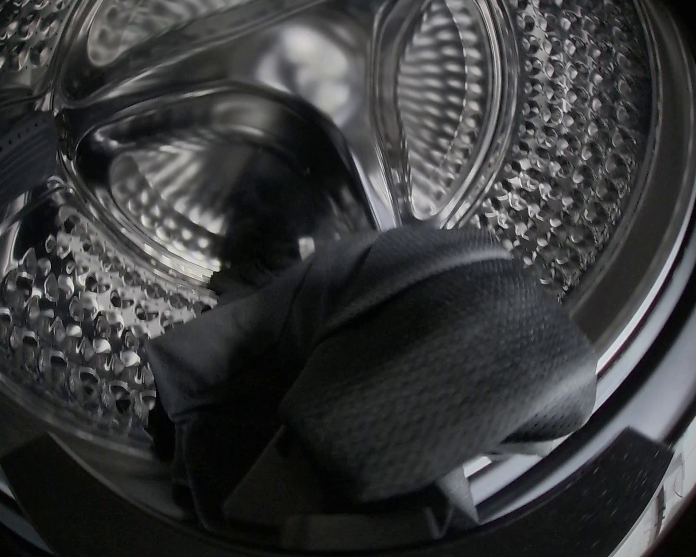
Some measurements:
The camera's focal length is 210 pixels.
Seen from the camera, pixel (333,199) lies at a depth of 8.1 inches.
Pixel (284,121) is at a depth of 5.3 inches.
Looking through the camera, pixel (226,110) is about 4.6 inches away.
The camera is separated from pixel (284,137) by 5.9 inches.
